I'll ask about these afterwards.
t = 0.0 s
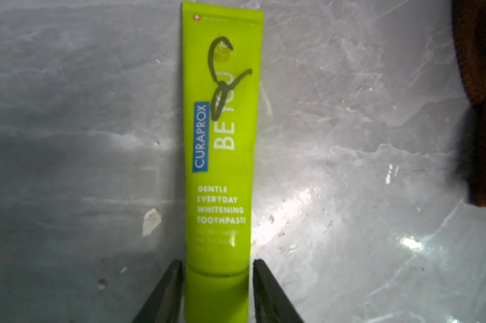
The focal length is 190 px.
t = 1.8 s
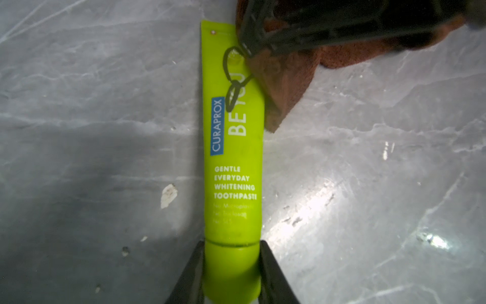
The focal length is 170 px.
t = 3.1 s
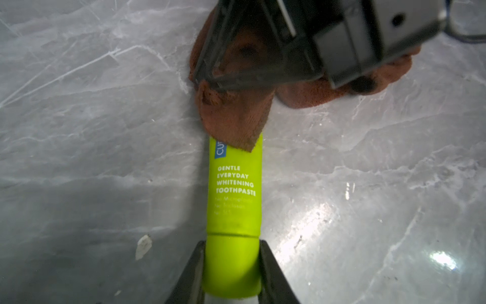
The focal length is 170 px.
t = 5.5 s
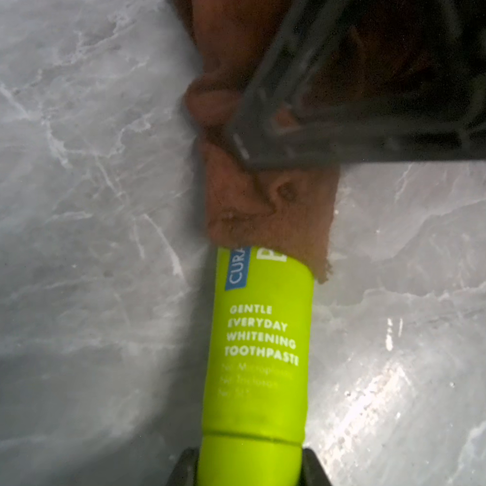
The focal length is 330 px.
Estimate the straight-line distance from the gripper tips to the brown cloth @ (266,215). approx. 2.9 inches
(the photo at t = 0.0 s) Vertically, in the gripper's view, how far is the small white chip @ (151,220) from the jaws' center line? up 0.7 inches
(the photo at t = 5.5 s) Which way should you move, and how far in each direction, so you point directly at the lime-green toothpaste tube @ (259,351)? right 0.0 inches, then up 1.2 inches
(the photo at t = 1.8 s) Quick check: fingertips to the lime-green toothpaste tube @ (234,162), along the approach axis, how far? approx. 0.6 inches
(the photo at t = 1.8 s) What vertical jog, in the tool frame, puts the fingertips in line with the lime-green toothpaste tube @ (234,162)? up 1.7 inches
